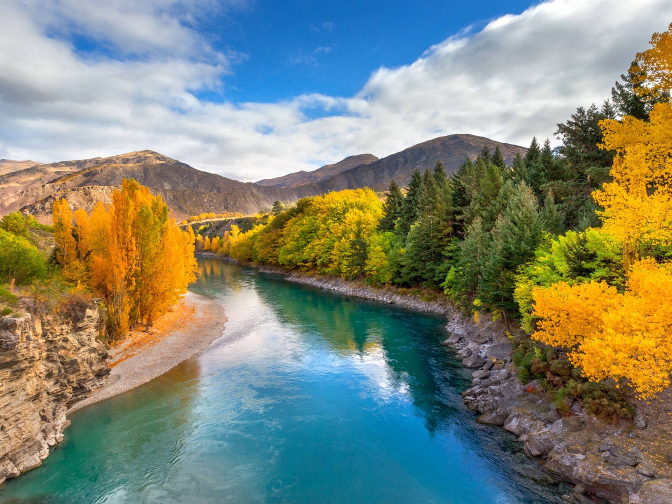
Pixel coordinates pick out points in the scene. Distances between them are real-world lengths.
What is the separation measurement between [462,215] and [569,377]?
2538 cm

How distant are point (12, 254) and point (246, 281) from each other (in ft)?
147

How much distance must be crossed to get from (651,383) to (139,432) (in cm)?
2127

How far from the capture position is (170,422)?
16047mm

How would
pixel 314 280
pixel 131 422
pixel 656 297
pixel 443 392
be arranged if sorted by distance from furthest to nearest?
1. pixel 314 280
2. pixel 443 392
3. pixel 131 422
4. pixel 656 297

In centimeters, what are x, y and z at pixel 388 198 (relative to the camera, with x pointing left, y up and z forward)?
(-896, 914, 5350)

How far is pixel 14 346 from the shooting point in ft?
40.8

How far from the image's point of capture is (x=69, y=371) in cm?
1719

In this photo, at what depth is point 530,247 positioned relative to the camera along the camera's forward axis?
22844mm

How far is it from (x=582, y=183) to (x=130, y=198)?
38.9 meters

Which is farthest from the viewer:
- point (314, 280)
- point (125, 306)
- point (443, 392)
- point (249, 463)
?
point (314, 280)

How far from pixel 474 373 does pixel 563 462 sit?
8240 mm

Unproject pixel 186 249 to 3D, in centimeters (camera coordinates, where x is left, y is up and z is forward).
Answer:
(2046, 41, 4309)

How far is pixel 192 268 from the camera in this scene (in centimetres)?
4356

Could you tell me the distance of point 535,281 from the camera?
19734 millimetres

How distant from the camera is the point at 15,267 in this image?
720 inches

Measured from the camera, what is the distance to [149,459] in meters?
13.5

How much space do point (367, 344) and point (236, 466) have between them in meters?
15.9

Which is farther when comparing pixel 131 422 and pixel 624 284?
pixel 131 422

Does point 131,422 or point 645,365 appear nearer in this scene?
point 645,365

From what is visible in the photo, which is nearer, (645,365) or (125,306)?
(645,365)

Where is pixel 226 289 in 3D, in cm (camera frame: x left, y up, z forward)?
(1874, -645, 5388)

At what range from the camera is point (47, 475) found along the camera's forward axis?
41.5ft
